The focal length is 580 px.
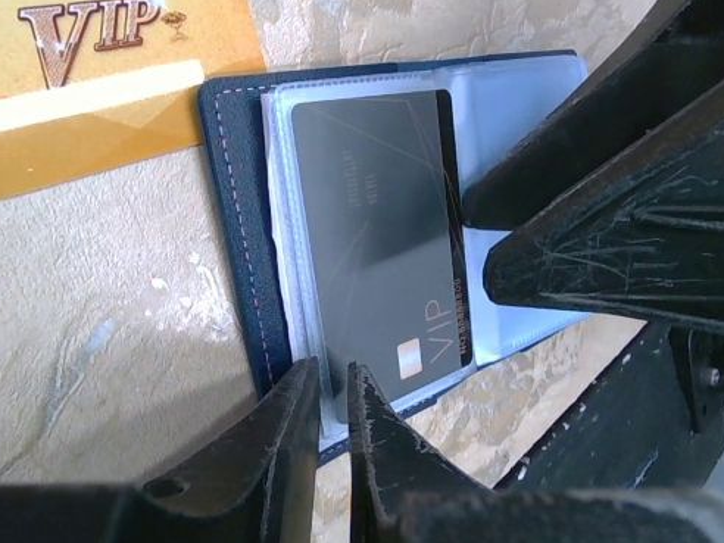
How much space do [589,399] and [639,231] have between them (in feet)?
0.492

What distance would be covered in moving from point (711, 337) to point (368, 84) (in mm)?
267

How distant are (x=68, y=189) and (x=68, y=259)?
1.4cm

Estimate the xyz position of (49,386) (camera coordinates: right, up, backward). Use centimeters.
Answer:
(-6.3, -2.3, -11.4)

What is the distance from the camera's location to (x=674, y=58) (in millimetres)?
151

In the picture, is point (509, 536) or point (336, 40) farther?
point (336, 40)

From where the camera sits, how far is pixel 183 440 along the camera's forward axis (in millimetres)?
133

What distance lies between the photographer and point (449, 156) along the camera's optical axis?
0.556ft

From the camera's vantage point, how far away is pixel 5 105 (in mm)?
106

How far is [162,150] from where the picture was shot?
12.5 cm

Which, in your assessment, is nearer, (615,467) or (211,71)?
(211,71)

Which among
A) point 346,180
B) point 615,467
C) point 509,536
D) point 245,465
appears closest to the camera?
point 509,536

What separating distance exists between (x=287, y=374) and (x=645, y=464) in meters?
0.230

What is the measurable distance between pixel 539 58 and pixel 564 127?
48mm

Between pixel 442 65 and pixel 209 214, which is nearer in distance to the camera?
pixel 209 214

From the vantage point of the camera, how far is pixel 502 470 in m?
0.217

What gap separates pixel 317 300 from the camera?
147mm

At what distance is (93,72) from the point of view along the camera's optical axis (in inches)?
4.54

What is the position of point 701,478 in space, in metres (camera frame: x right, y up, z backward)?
(0.200, -0.123, -0.333)

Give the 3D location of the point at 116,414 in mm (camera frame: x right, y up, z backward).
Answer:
(-53, -31, -123)

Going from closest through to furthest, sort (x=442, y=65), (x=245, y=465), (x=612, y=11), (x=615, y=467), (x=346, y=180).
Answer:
(x=245, y=465), (x=346, y=180), (x=442, y=65), (x=612, y=11), (x=615, y=467)

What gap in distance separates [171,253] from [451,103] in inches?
3.58

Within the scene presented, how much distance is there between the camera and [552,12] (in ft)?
0.711
